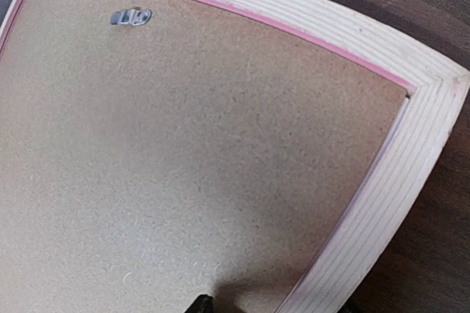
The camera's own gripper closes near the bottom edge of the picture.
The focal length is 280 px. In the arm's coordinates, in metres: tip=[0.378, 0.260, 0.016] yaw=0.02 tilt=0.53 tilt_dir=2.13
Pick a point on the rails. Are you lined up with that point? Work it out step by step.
Rails: pixel (130, 16)
Spot straight below the gripper: (272, 311)
Offset right in the picture ≈ -0.065 m
Offset up in the picture ≈ 0.124 m
Picture right, in the arm's axes = (cos(yaw), sin(yaw)) = (cos(0.02), sin(0.02)) = (1.000, 0.020)
Picture up, in the arm's axes = (-sin(yaw), cos(yaw)) = (-0.020, 1.000)
Move = offset right * picture right + offset up * picture up = -0.065 * (1.000, 0.020) + 0.124 * (-0.020, 1.000) = (-0.067, 0.123) m
Goal = tip + move = (0.378, 0.260) + (-0.067, 0.123) = (0.311, 0.383) m
Distance to move = sqrt((-0.067)^2 + 0.123^2) = 0.140 m
Lined up (within 0.02 m)? 0.140 >= 0.02, so no
